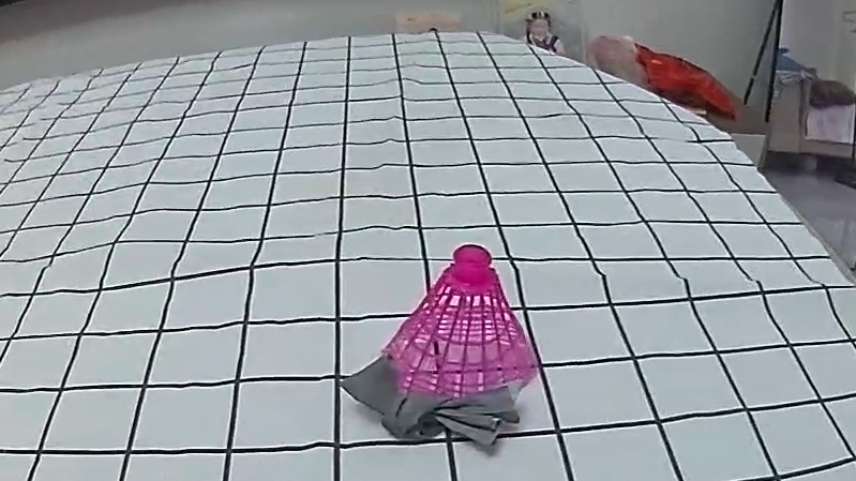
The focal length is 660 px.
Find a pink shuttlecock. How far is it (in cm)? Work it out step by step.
Location: (462, 341)
Edges: (392, 360), (509, 307)
Span in pixels = √((509 − 392)² + (360 − 307)²) = 128 px
Physical span ≈ 5.5 cm
Depth = focal length × physical span / span in pixels = 660 × 5.5 / 128 = 28.4 cm
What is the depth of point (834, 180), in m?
1.575
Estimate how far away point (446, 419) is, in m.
0.269
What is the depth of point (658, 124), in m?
0.496
